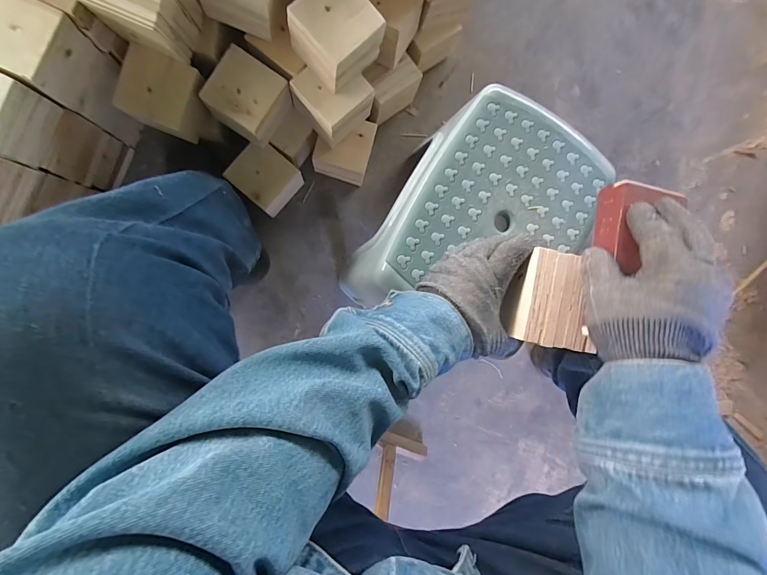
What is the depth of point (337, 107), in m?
0.557
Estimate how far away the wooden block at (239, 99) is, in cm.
58.2
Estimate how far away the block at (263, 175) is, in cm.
66.3
